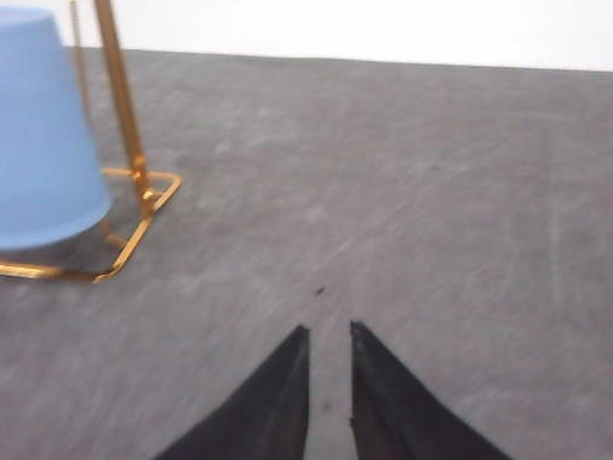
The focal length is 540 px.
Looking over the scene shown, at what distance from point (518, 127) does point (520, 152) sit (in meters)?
0.057

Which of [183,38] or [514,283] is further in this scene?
[183,38]

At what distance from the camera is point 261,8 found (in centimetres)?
67.7

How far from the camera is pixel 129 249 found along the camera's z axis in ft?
1.157

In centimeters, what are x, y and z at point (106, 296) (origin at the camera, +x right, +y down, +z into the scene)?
(-11.5, 3.8, 31.9)

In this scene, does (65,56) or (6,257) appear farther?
(6,257)

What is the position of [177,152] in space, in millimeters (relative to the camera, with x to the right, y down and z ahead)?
(-112, -68, 473)

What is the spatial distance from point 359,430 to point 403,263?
0.239 meters

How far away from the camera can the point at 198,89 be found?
0.607m

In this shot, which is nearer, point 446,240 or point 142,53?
point 446,240

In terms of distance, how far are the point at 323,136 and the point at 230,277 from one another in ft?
0.701

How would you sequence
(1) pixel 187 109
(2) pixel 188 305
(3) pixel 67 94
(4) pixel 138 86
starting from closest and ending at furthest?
(3) pixel 67 94 < (2) pixel 188 305 < (1) pixel 187 109 < (4) pixel 138 86

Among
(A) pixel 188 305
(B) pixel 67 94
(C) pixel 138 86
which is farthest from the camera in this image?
(C) pixel 138 86

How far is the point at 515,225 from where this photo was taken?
374 millimetres

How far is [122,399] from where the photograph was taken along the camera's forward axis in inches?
10.18

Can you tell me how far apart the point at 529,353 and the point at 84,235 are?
0.285m

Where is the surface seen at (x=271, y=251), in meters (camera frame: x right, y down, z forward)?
(-0.022, 0.014, 0.352)

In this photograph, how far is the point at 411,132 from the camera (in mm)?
507

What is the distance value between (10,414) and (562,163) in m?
0.428

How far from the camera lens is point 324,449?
235mm

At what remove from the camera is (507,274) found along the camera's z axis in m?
0.330

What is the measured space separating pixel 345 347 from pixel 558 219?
0.655 ft

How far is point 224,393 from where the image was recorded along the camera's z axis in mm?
260
